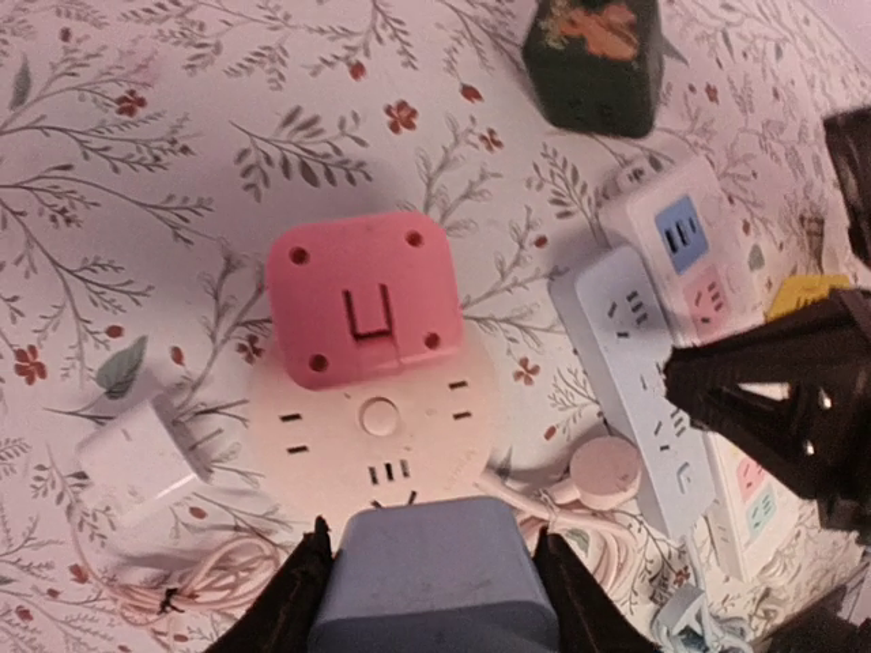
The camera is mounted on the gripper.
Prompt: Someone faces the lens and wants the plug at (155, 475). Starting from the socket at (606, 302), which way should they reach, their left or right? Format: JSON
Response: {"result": "right"}

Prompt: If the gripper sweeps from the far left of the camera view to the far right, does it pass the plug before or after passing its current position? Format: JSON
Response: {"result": "before"}

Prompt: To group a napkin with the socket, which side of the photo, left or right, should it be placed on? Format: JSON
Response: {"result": "right"}

